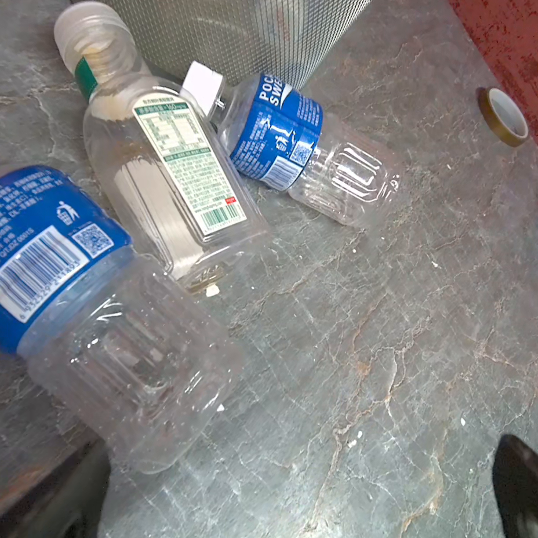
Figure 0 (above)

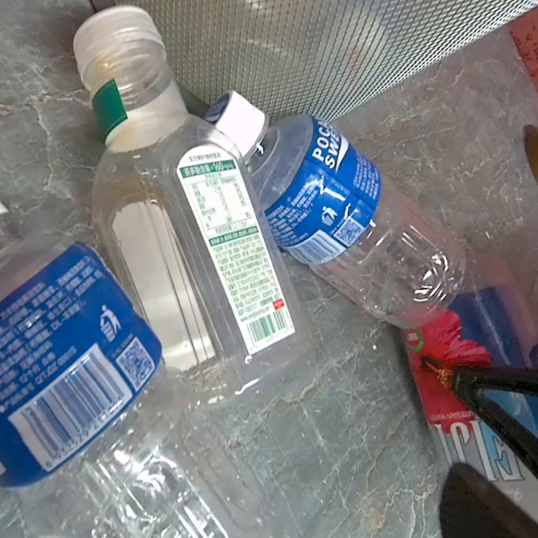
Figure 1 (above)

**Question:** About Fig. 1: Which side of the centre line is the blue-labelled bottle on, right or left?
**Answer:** Left

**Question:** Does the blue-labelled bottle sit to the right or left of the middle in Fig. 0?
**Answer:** Left

